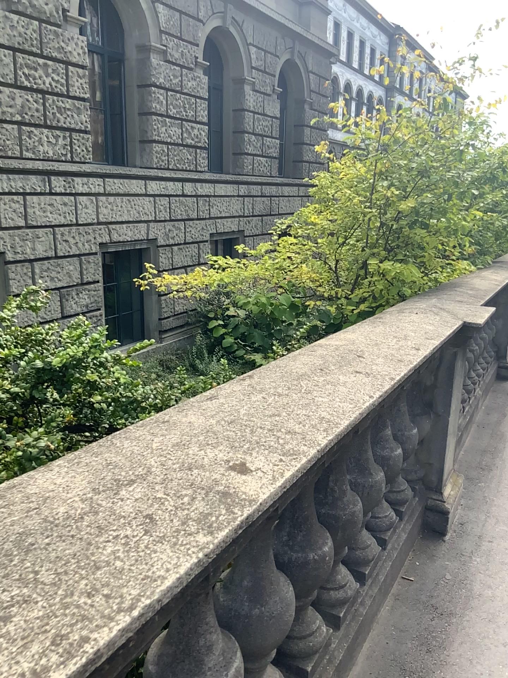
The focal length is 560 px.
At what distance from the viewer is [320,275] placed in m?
3.81

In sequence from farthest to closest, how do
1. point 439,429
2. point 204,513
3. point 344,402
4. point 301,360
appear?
point 439,429, point 301,360, point 344,402, point 204,513

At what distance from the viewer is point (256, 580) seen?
1.28m

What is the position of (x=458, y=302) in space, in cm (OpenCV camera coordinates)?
(94, -14, 259)

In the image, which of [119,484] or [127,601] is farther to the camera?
[119,484]

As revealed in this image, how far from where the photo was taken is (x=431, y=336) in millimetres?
1970

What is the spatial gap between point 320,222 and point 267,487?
332cm

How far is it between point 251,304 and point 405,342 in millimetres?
2022

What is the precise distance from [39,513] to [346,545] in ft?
4.37

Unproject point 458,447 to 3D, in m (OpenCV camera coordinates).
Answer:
(1.37, 0.78, 3.77)

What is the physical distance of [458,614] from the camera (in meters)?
2.15

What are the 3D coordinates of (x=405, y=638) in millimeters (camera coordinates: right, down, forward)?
(545, 1100, 2021)

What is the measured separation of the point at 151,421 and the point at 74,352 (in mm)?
693

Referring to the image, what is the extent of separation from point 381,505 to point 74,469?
1.57 meters

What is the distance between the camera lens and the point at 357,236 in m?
3.80

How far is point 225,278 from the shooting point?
4.02 m

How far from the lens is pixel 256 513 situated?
31.3 inches

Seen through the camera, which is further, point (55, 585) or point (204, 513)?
point (204, 513)

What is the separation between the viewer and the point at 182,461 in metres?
0.90

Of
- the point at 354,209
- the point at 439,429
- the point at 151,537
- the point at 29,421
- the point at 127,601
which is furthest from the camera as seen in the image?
the point at 354,209

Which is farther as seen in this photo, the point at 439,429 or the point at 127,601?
the point at 439,429

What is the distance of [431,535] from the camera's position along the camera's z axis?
8.90 feet

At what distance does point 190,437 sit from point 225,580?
39 centimetres
